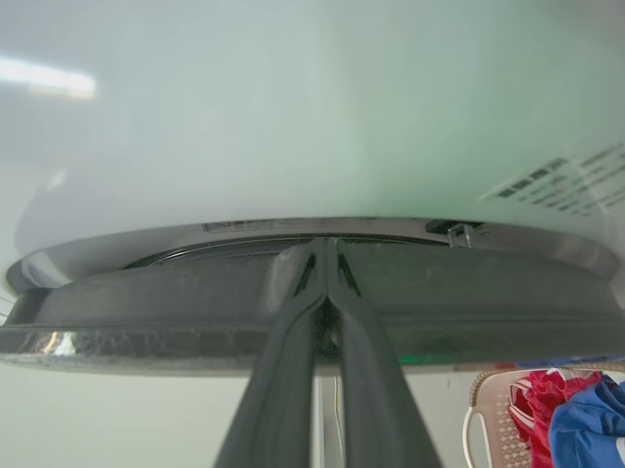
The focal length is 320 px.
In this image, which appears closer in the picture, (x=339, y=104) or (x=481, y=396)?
(x=339, y=104)

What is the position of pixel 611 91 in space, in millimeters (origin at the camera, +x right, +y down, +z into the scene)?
(72, -34, 72)

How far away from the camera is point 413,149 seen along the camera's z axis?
0.09m

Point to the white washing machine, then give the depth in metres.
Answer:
(297, 130), 0.079 metres

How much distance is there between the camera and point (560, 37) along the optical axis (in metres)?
0.06

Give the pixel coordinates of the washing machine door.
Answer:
(480, 292)

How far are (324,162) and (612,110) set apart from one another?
0.07 m

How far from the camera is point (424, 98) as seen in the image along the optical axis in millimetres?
71

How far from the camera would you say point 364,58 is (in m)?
0.06

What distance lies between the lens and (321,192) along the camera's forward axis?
0.337ft

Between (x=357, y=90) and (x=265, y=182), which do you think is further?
(x=265, y=182)

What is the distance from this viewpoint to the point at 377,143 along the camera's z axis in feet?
0.27

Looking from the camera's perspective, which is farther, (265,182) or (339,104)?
(265,182)

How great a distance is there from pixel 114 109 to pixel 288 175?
4.5 cm

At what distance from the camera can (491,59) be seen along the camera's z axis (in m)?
0.06

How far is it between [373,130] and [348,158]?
0.01m

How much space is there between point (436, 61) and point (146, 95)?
60mm

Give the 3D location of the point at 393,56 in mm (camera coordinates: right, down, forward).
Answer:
(15, -34, 61)

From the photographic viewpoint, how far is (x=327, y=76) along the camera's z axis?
0.210 ft
